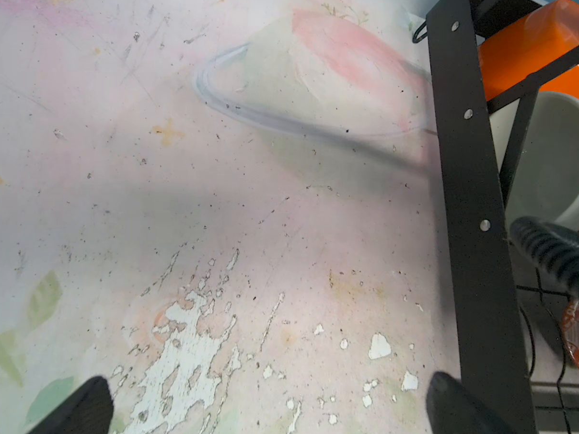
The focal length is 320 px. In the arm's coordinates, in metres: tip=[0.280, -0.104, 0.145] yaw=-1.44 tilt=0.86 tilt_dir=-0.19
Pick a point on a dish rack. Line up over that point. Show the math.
Dish rack: pixel (493, 281)
Spot straight below the gripper: (199, 344)
Gap right in the picture ≈ 0.201 m
Gap up in the picture ≈ 0.037 m
Picture right, in the arm's axes = (cos(yaw), sin(yaw)) = (cos(-1.44), sin(-1.44)) = (0.130, -0.991)
Picture up, in the arm's axes = (-sin(yaw), cos(yaw)) = (0.991, 0.130)
Move = gap right × picture right + gap up × picture up = 0.201 × (0.130, -0.991) + 0.037 × (0.991, 0.130) = (0.063, -0.194) m
New position = tip + move = (0.280, -0.104) + (0.063, -0.194) = (0.343, -0.298) m
Distance to move = √(0.063² + (-0.194)²) = 0.204 m
Lined up to begin with (within 0.02 m)? 0.204 ≥ 0.02, so no
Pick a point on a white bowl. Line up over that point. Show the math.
White bowl: pixel (570, 164)
Spot straight below the gripper: (199, 344)
Gap right in the picture ≈ 0.234 m
Gap up in the picture ≈ 0.108 m
Picture right, in the arm's axes = (cos(yaw), sin(yaw)) = (cos(-1.44), sin(-1.44)) = (0.130, -0.991)
Picture up, in the arm's axes = (-sin(yaw), cos(yaw)) = (0.991, 0.130)
Move = gap right × picture right + gap up × picture up = 0.234 × (0.130, -0.991) + 0.108 × (0.991, 0.130) = (0.137, -0.218) m
New position = tip + move = (0.280, -0.104) + (0.137, -0.218) = (0.417, -0.322) m
Distance to move = √(0.137² + (-0.218)²) = 0.257 m
Lined up to begin with (within 0.02 m)? 0.257 ≥ 0.02, so no
